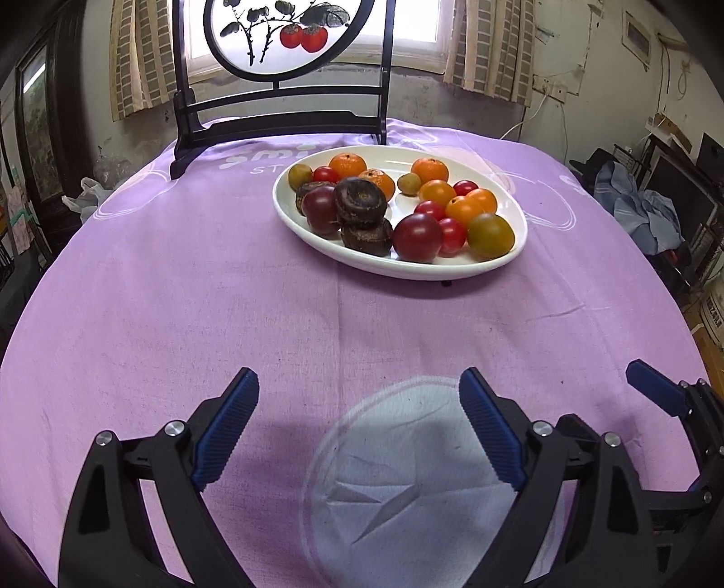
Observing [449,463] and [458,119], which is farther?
[458,119]

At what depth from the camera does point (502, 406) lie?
3.25 inches

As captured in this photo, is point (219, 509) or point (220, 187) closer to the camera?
point (219, 509)

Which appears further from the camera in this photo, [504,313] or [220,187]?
[220,187]

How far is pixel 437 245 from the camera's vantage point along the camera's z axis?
19.9 cm

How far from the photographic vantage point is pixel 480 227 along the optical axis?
203 millimetres

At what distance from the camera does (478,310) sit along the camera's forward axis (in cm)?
20.0

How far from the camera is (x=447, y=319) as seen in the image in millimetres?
194

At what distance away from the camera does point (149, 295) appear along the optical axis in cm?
19.1

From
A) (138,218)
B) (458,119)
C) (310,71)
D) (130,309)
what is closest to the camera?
(130,309)

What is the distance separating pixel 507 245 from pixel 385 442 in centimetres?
17.1

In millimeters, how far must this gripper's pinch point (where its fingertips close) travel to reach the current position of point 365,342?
48

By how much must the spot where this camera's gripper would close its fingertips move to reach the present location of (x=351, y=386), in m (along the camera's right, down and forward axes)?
(-0.004, 0.017, 0.028)

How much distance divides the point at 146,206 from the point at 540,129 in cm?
134.5

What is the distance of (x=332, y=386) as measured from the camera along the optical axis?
15.8cm

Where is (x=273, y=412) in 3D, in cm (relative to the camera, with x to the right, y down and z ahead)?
(-4.8, 6.6, 14.4)

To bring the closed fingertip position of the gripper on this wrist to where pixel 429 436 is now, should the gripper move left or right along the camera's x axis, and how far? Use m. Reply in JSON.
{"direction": "right", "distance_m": 0.040}

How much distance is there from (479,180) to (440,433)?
0.294 metres

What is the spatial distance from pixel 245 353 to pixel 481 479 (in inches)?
6.41

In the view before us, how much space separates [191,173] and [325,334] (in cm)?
37.1

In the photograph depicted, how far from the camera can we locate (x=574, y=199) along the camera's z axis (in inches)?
13.55

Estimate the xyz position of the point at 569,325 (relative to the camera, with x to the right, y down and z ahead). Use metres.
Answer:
(0.187, 0.024, 0.193)

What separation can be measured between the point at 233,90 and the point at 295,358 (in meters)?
1.106

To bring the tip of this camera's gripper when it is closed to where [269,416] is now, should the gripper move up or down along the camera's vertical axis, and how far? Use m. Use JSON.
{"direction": "down", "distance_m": 0.033}

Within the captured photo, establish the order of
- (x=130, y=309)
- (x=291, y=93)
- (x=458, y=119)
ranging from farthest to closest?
1. (x=458, y=119)
2. (x=291, y=93)
3. (x=130, y=309)

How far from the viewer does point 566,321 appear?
19.5 cm

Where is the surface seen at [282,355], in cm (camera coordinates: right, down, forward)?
(-4.8, 3.6, 16.9)
